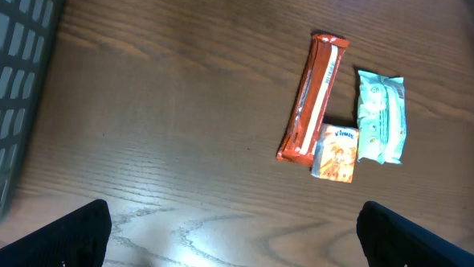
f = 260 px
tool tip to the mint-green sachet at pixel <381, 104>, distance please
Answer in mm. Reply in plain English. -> From the end effector fingertips to the mint-green sachet at pixel <381, 104> it is 321 mm.
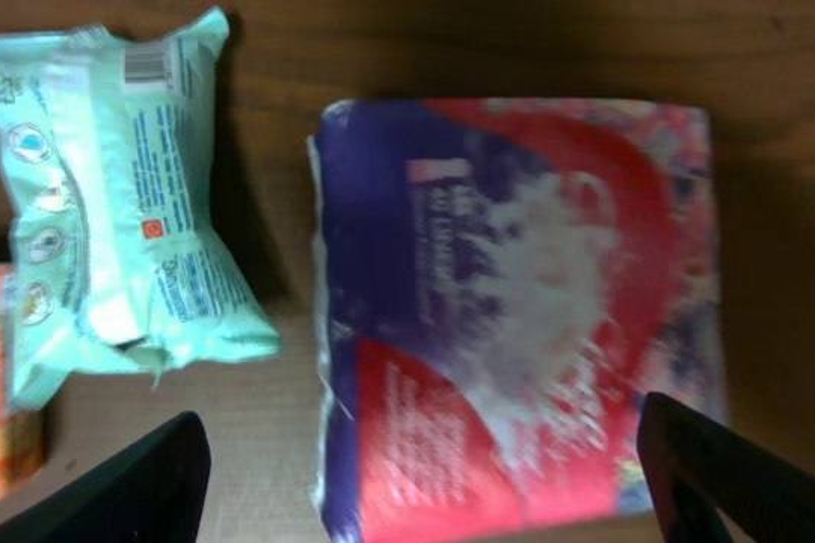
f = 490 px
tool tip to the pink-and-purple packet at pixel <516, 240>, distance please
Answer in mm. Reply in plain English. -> From the end effector fingertips to the pink-and-purple packet at pixel <516, 240> it is 69 mm.
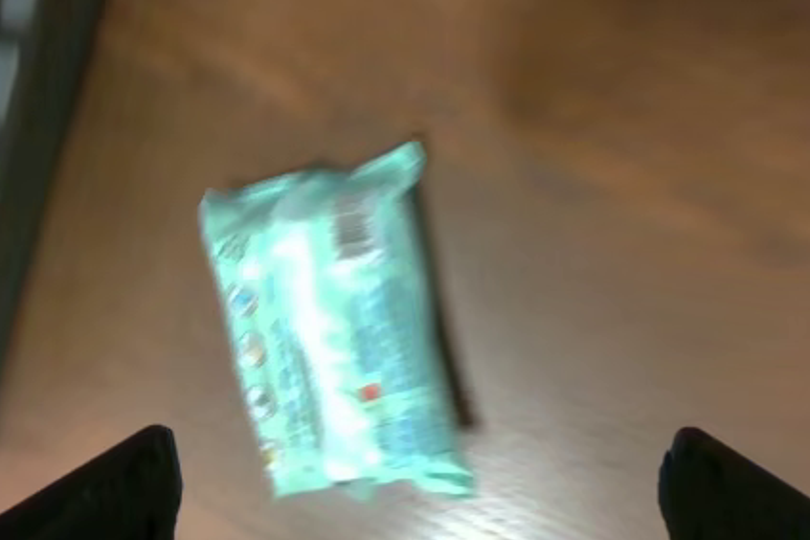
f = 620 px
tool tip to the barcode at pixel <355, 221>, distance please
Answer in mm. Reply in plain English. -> From the end effector fingertips to the barcode at pixel <355, 221> it is 144 mm.
